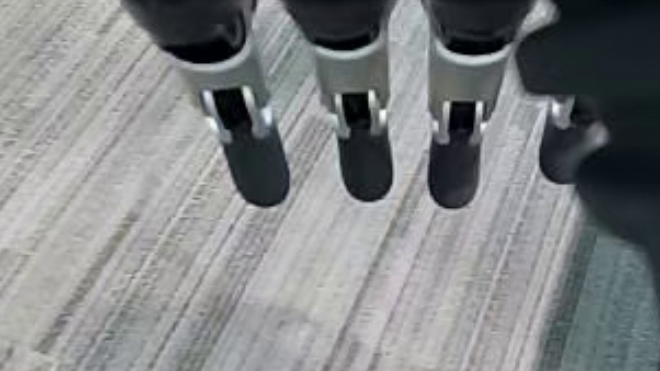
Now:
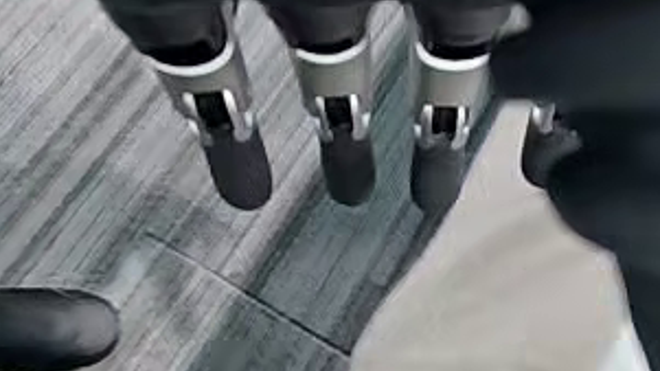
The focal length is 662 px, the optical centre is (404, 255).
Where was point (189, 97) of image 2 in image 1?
on the gripper
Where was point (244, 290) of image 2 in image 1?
out of view
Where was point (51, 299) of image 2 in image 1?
out of view
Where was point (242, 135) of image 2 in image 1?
on the gripper
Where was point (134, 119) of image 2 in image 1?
out of view
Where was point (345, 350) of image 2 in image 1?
out of view
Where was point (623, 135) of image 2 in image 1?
on the gripper
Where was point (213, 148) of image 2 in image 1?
on the gripper
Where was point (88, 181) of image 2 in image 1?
out of view
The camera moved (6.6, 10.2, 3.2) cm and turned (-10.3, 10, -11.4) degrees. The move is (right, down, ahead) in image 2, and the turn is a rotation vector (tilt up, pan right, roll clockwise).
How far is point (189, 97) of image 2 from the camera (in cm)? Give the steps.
In image 1: it moves with the camera, so can't triangulate
Depth: about 14.0 cm
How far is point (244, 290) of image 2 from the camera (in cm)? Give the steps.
In image 1: out of view, so can't triangulate
Depth: about 52.3 cm
